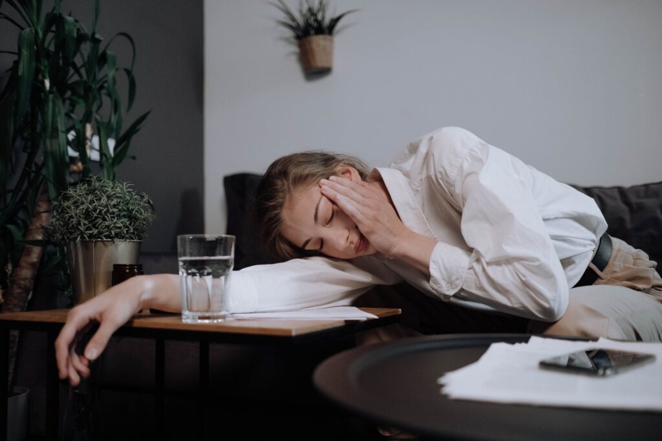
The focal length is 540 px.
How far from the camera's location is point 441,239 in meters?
1.24

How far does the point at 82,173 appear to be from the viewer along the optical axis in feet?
5.39

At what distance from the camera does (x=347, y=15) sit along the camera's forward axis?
2.59 meters

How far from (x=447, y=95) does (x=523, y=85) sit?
0.32 m

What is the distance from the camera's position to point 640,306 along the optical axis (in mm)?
1070

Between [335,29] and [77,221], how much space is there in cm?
182

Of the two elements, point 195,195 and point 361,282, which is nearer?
point 361,282

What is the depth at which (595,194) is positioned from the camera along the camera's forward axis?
178 cm

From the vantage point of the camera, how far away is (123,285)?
865mm

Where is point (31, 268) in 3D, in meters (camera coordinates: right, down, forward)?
(-0.87, 0.14, 1.58)

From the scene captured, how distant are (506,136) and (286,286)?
151cm

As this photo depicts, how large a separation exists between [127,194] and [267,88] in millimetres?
1675

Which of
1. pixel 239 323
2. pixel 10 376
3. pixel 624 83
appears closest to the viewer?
pixel 239 323

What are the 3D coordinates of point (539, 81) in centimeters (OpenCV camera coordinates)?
(85, -57, 221)

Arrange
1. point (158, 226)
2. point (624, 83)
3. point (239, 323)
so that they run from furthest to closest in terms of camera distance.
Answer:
1. point (158, 226)
2. point (624, 83)
3. point (239, 323)

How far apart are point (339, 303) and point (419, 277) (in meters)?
0.18

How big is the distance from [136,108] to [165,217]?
0.51 metres

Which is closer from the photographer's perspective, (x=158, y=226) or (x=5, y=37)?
(x=5, y=37)

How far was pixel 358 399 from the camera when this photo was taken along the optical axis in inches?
16.8

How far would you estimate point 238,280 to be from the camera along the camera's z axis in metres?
1.04

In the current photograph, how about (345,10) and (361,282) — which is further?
(345,10)

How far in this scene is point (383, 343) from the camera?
660 millimetres

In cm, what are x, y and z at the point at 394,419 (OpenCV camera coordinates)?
(4, 14, 38)
